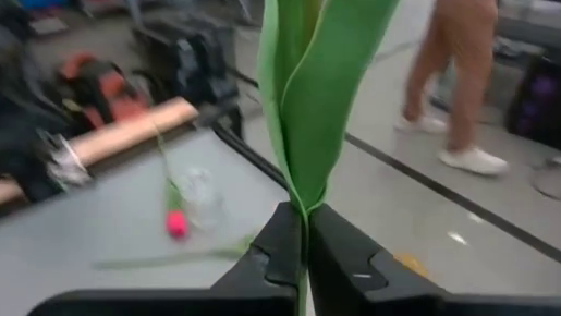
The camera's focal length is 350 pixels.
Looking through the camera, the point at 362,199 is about 1.8 m away.
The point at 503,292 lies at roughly 1.4 m from the camera.
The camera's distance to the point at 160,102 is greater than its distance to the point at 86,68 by 0.5 m.
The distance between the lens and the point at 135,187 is 0.7 m.
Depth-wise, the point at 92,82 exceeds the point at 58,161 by 1.0 m.
